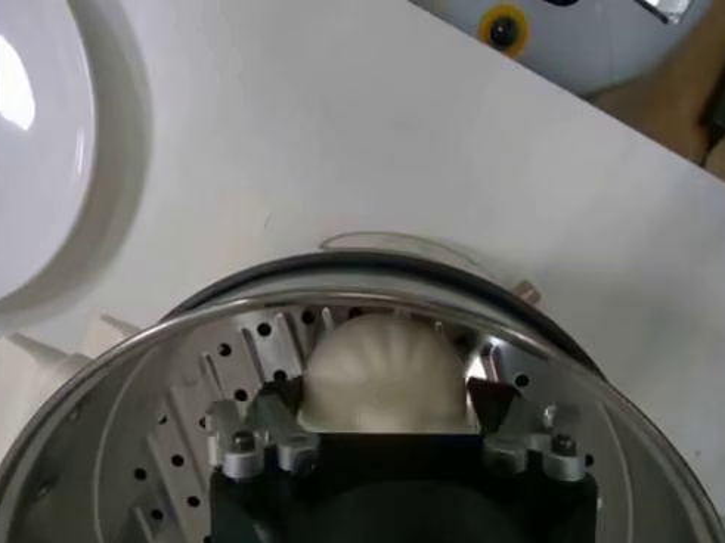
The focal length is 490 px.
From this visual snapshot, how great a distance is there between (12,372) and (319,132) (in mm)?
242

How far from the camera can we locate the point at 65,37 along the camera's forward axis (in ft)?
1.09

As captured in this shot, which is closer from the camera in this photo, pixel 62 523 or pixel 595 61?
pixel 62 523

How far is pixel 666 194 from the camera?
35.1 centimetres

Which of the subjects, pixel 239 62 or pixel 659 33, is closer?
pixel 239 62

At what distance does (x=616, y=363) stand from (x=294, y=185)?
282 mm

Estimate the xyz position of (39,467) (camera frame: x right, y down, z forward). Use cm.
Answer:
(-13.6, 8.2, 20.4)

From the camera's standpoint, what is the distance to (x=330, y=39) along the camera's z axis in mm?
346

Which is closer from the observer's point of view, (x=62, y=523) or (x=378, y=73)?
(x=62, y=523)

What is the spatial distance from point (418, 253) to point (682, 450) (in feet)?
0.88

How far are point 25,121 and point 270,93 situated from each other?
185 mm

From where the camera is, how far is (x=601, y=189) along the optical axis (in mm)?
353

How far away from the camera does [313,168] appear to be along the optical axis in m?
0.36

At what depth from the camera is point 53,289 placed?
0.40 metres

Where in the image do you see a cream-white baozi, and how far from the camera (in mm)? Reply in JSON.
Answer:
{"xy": [381, 377], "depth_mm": 228}

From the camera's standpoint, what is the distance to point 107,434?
252 millimetres

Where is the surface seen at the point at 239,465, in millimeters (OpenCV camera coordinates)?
(-36, 58, 144)

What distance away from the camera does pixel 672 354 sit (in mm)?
371
